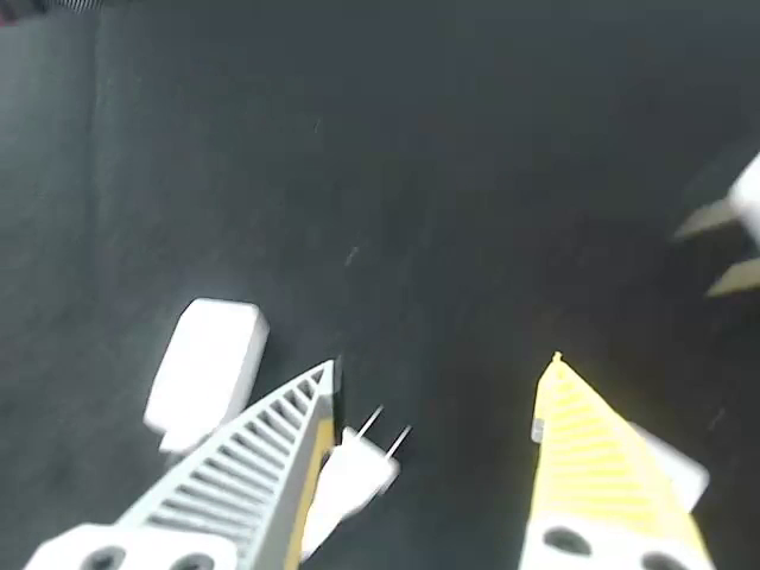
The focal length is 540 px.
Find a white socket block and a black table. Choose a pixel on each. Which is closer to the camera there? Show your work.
White socket block: pixel (208, 362), depth ≈ 20.6 cm
Black table: pixel (392, 178), depth ≈ 27.1 cm
Depths: 20.6 < 27.1
Closer to the camera: white socket block
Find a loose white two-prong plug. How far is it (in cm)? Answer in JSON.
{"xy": [354, 467], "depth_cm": 19.6}
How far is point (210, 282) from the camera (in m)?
0.246
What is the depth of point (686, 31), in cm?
31.7
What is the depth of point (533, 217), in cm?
25.3
